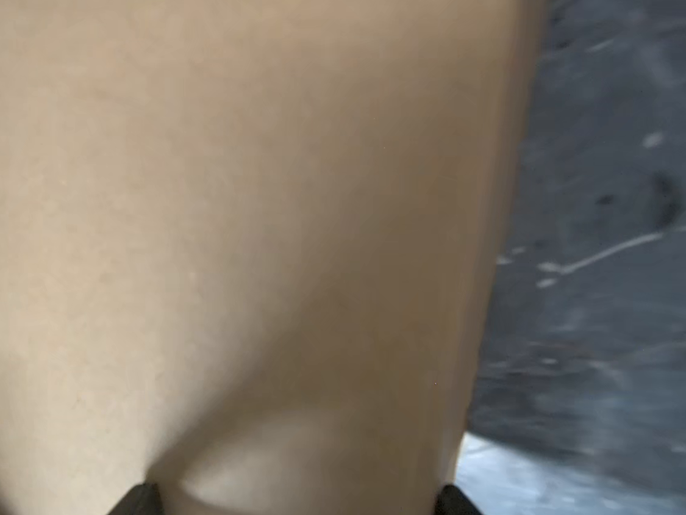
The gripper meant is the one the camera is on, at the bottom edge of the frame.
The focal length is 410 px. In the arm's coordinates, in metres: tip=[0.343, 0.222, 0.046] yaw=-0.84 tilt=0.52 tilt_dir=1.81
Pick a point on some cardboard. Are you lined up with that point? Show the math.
Cardboard: at (184, 159)
Going straight down, the gripper lands at: (289, 503)
Gap right in the picture ≈ -0.012 m
Gap up in the picture ≈ 0.072 m
Picture right, in the arm's axes = (cos(yaw), sin(yaw)) = (cos(-0.84), sin(-0.84)) = (0.667, -0.745)
Picture up, in the arm's axes = (-sin(yaw), cos(yaw)) = (0.745, 0.667)
Move = gap right · picture right + gap up · picture up = -0.012 · (0.667, -0.745) + 0.072 · (0.745, 0.667) = (0.046, 0.057) m
Target = tip + move = (0.343, 0.222) + (0.046, 0.057) = (0.389, 0.279) m
Length of the move = √(0.046² + 0.057²) = 0.073 m
Lined up (within 0.02 m)? 0.073 ≥ 0.02, so no
